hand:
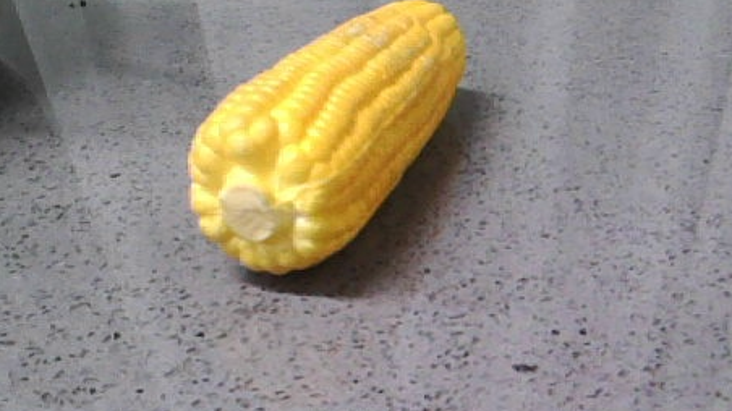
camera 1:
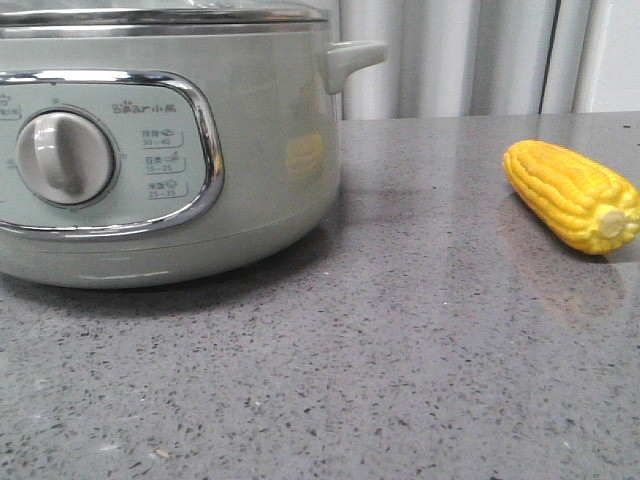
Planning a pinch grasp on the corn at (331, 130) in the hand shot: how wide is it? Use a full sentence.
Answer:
A gripper closing on the corn at (331, 130) in the hand shot needs an opening of about 5.0 cm.
